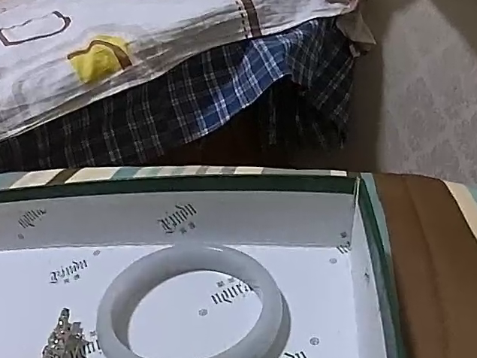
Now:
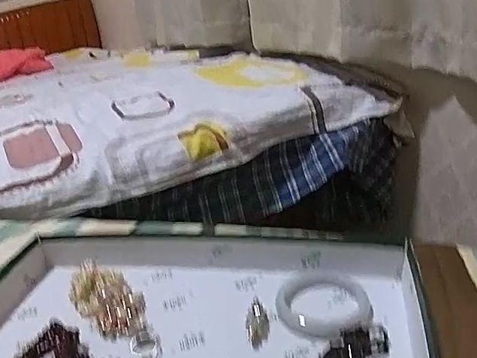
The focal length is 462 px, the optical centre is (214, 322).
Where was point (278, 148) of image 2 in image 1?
[200, 60]
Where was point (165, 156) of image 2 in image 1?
[49, 84]
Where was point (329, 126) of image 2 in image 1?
[265, 31]
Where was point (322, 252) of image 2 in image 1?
[196, 206]
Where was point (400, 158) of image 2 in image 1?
[358, 69]
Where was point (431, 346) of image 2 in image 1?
out of view
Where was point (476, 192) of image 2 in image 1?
[455, 110]
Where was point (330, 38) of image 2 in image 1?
out of view
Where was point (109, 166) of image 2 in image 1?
out of view
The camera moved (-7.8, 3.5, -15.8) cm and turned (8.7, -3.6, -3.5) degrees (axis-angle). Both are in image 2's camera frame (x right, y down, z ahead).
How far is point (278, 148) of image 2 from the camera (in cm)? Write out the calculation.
In image 1: (200, 60)
Lens distortion: too large to triangulate
Depth by eye ≈ 80.7 cm
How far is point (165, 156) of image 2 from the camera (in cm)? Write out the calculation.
In image 1: (49, 84)
Lens distortion: too large to triangulate
Depth by eye ≈ 70.5 cm
